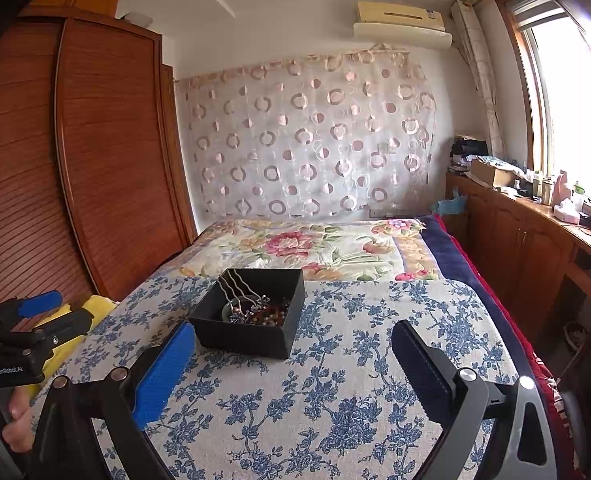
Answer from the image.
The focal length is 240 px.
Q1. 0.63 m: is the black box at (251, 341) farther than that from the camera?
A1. no

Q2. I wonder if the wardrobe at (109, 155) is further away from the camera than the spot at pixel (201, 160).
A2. no

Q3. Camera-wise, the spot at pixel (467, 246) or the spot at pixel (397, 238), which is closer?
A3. the spot at pixel (397, 238)

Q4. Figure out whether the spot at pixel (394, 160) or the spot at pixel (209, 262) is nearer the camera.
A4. the spot at pixel (209, 262)

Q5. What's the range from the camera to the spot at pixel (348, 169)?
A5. 2.04 m

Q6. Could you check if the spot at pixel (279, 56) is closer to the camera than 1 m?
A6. no

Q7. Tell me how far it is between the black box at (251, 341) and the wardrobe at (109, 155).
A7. 1.08 m

